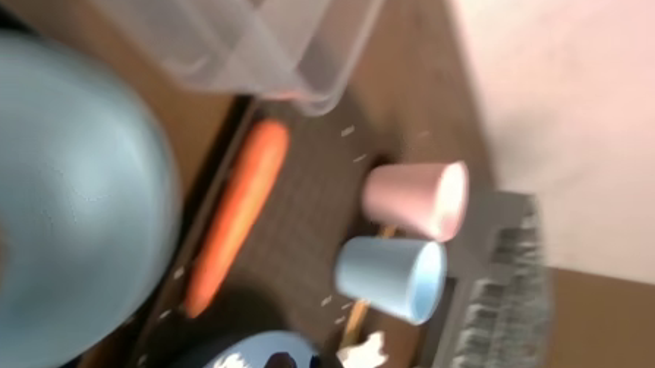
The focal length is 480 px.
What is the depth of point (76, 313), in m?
0.212
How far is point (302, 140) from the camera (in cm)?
39.7
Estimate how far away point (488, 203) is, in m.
0.758
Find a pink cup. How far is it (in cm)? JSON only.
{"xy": [415, 197], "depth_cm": 44.5}
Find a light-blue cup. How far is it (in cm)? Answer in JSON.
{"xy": [390, 270], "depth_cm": 42.2}
